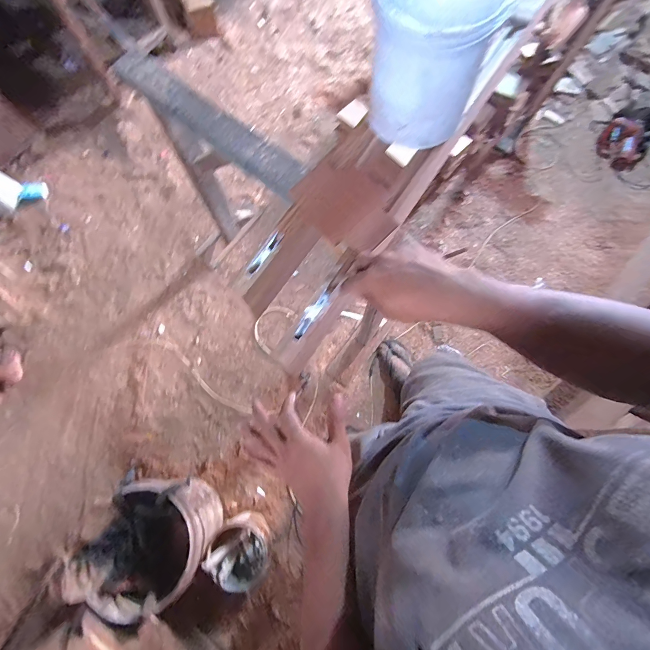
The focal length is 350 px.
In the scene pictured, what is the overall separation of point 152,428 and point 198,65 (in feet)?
5.659

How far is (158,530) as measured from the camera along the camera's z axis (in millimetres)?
941

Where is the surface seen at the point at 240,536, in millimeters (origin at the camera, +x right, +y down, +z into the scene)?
(-257, 644, 1060)

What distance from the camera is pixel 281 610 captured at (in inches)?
44.94

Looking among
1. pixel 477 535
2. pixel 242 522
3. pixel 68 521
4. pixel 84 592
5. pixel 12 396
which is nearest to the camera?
pixel 477 535

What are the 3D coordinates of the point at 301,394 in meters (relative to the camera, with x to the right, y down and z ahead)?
(-0.092, 0.272, 1.363)

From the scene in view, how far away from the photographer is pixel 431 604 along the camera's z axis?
8.39 inches

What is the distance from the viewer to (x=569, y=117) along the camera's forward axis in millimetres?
1703

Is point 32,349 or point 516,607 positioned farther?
point 32,349

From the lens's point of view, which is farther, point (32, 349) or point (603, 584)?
point (32, 349)

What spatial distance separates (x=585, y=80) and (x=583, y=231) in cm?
84.5

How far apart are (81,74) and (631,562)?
7.708 ft

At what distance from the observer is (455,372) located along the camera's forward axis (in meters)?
0.707

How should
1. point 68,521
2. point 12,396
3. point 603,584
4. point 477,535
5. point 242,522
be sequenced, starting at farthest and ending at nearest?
point 12,396 > point 68,521 > point 242,522 > point 477,535 > point 603,584

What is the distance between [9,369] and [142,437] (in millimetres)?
588

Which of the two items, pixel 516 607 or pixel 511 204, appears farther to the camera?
pixel 511 204

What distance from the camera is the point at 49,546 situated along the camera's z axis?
1202mm

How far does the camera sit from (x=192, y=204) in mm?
1529

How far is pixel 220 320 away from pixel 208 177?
1.879 ft

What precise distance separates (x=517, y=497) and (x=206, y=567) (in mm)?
1082

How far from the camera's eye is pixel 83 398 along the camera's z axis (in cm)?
140.3

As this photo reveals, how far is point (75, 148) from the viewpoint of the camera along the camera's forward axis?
166.8 cm

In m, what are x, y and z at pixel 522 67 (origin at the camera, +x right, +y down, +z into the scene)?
(0.867, -1.132, 1.529)
